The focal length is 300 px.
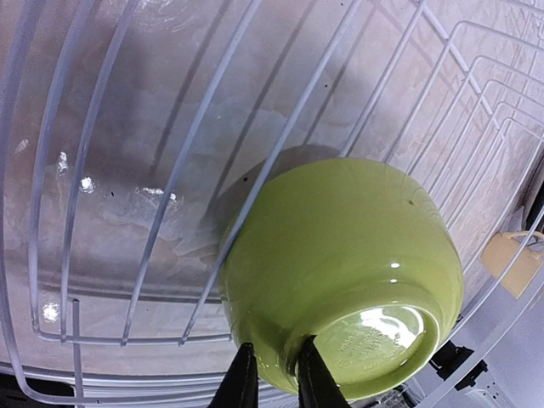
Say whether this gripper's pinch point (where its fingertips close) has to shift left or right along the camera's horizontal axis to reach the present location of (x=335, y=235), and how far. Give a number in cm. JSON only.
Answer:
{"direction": "right", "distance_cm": 1.8}

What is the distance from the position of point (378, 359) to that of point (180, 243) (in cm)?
10.1

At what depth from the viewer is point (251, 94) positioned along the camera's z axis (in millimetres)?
112

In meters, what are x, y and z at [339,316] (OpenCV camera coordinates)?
(0.020, 0.034, 0.086)

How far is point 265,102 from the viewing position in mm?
116

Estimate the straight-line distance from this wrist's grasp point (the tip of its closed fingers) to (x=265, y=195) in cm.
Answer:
6.1

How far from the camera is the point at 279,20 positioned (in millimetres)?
99

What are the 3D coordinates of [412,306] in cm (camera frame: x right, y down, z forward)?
(4.6, 3.4, 8.8)

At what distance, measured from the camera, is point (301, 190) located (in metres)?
0.11

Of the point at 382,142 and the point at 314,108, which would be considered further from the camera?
the point at 382,142

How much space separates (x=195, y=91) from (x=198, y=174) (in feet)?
0.11

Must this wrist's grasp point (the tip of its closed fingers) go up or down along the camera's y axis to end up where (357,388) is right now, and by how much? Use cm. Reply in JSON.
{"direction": "down", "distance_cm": 3.0}

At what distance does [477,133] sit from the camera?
21.0 cm

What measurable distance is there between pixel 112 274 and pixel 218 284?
0.06 m

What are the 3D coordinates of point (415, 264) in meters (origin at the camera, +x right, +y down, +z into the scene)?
(0.046, 0.020, 0.089)

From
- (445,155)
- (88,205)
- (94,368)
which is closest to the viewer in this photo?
(88,205)

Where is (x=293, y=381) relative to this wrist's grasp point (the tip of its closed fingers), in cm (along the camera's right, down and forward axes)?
(0.6, 1.2, 0.0)

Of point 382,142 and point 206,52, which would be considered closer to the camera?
point 206,52

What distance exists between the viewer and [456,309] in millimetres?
103

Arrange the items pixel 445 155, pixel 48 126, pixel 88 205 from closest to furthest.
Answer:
pixel 48 126
pixel 88 205
pixel 445 155

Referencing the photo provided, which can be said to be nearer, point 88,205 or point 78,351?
point 88,205

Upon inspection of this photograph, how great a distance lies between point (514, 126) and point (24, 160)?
400mm

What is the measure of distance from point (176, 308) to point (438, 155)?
0.20 meters

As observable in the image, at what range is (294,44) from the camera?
0.11m

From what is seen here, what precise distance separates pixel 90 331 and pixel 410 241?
162 millimetres

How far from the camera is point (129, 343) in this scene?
0.489 feet

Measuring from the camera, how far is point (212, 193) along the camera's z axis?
5.03 inches
